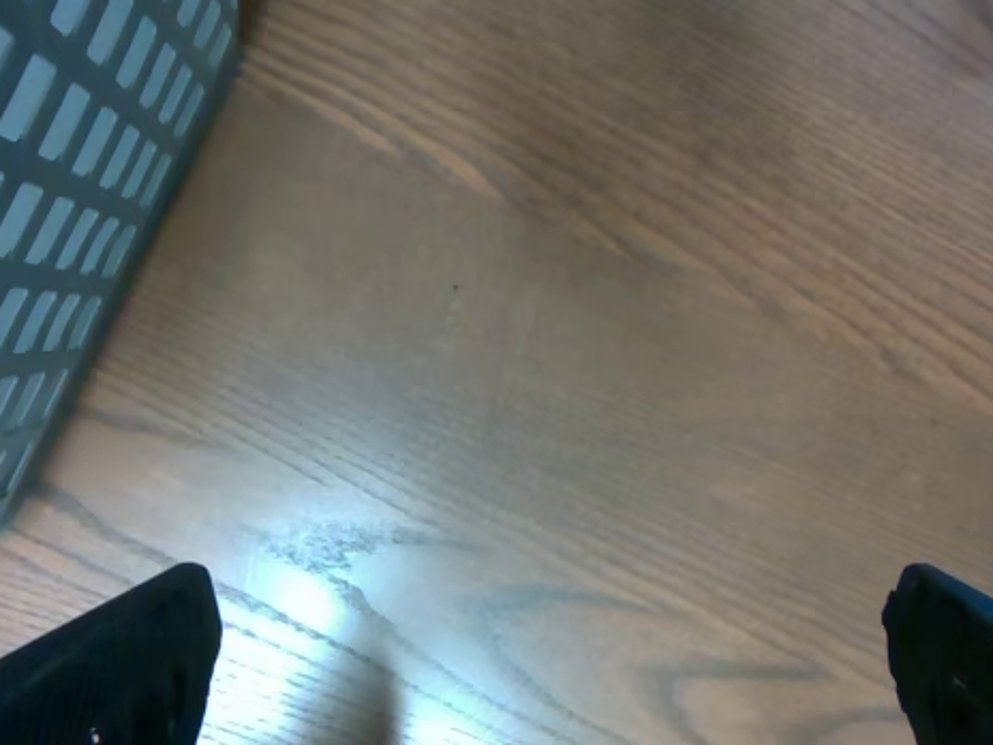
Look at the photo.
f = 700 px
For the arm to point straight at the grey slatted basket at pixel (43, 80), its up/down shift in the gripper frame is 5.7 cm up.
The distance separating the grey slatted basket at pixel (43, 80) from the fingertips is 22.9 cm.
